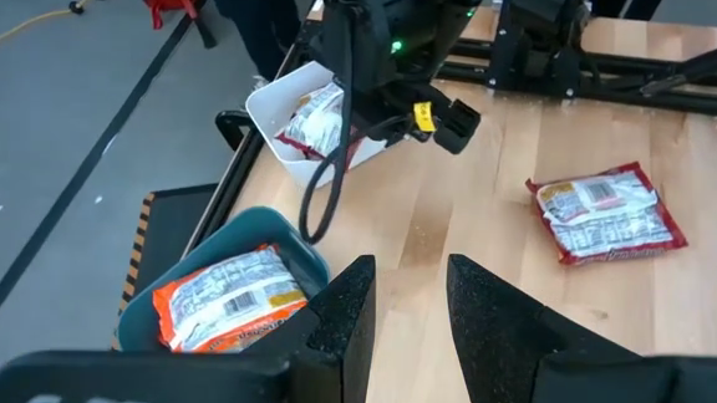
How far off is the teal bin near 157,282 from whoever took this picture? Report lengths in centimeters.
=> 43.7
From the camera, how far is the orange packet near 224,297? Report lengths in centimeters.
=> 40.3
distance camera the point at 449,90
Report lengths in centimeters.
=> 60.7
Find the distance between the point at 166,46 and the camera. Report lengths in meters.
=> 2.037
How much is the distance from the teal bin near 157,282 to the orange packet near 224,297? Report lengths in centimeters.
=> 9.0
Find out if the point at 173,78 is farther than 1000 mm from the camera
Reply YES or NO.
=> YES.
